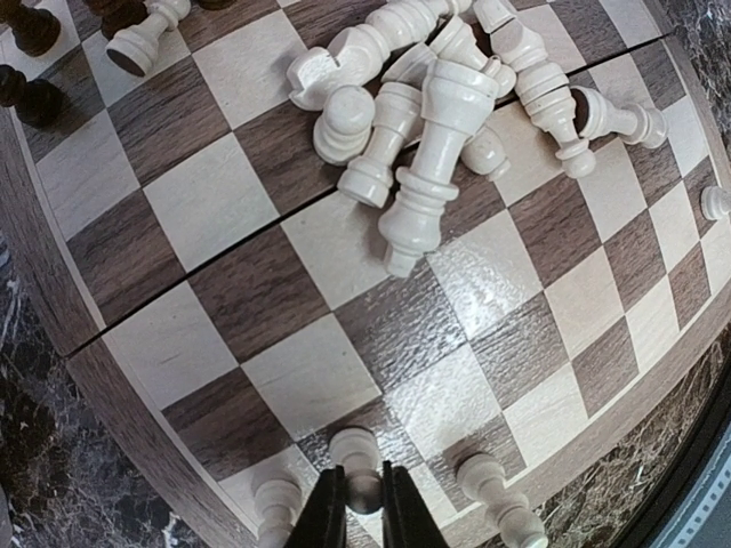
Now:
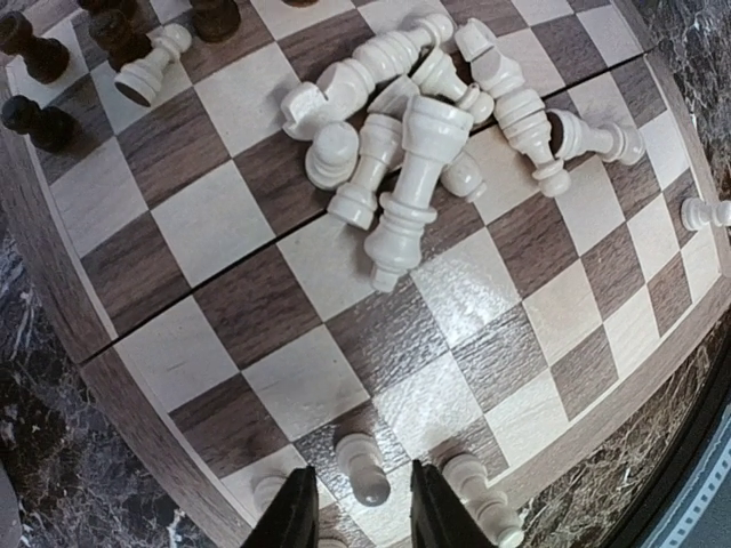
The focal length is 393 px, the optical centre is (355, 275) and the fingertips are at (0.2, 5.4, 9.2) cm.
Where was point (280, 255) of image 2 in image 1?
[284, 236]
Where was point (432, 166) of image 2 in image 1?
[455, 136]
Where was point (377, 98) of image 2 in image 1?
[392, 66]
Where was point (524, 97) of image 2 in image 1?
[548, 71]
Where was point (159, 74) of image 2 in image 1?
[155, 41]
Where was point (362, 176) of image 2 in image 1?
[376, 149]
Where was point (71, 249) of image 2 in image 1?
[57, 231]
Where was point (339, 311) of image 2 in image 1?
[349, 298]
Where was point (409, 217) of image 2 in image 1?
[429, 193]
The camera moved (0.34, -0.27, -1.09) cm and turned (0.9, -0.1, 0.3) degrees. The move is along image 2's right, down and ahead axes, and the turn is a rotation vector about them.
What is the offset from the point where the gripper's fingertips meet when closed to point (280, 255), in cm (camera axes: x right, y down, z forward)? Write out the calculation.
Match in image 1: (284, 236)
Lens distortion: small
Without the rotation = (284, 236) rotated by (-0.9, 0.1, -0.3) degrees = (285, 243)
Disparity in y = 243 − 255 = -12 px
Pixels from centre = 243 − 275 = -32 px
Depth = (focal length × move down − pixels from centre × move ahead) ÷ disparity = (393 × (-0.27) − (-32) × (-1.09)) ÷ (-12) = (-106.11 − 34.88) ÷ (-12) = -140.99 ÷ (-12) = 11.7 cm
Right of the camera = (x − centre x) × depth ÷ focal length = (280 − 355) × 11.7 ÷ 393 = -2.2 cm
Down from the camera = (y − centre y) × depth ÷ focal length = (255 − 275) × 11.7 ÷ 393 = -0.6 cm
From the fingertips = (right, down, depth) − fingertips = (-2.2, -0.6, 11.7) − (0.2, 5.4, 9.2) = (-2.4, -6.0, 2.5) cm
Would the fingertips close on that exact spot? no
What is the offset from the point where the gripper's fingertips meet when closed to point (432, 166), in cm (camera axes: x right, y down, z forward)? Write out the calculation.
Match in image 1: (455, 136)
Lens distortion: too large to triangulate
Depth by eye ≈ 9.6 cm
Right of the camera = (x − centre x) × depth ÷ focal length = (432 − 355) × 9.6 ÷ 393 = 1.9 cm
Down from the camera = (y − centre y) × depth ÷ focal length = (166 − 275) × 9.6 ÷ 393 = -2.7 cm
From the fingertips = (right, down, depth) − fingertips = (1.9, -2.7, 9.6) − (0.2, 5.4, 9.2) = (1.7, -8.1, 0.4) cm
Would the fingertips close on that exact spot? no
